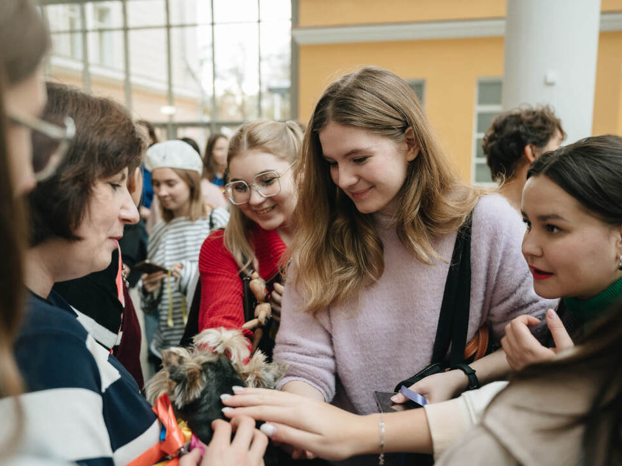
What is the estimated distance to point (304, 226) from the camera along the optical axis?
6.64 feet

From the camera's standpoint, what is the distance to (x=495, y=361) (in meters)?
1.69

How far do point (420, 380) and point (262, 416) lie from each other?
0.57 metres

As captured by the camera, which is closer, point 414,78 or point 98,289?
point 98,289

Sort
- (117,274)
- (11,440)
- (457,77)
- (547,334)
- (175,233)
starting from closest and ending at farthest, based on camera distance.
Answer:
(11,440) < (547,334) < (117,274) < (175,233) < (457,77)

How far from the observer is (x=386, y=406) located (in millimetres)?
1513

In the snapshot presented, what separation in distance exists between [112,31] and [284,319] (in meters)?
15.7

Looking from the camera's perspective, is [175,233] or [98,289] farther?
[175,233]

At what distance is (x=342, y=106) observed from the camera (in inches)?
69.6

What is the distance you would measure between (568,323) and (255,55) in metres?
13.4

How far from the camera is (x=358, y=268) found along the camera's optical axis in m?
1.88

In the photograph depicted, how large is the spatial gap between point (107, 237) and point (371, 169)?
3.10ft

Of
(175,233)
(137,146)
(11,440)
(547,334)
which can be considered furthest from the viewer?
(175,233)

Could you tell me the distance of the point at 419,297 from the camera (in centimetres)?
177

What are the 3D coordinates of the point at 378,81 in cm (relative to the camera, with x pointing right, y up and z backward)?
(25, 57, -182)

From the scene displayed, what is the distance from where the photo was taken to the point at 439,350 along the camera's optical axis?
172cm

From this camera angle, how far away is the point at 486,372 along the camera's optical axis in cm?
167

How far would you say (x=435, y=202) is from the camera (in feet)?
5.97

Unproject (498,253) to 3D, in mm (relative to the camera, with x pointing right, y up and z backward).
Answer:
(662, -72, -1716)

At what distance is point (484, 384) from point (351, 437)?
58 cm

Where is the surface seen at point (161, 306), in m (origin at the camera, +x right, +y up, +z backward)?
(-1.02, -0.50, -3.27)

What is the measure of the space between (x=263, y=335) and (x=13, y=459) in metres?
1.46
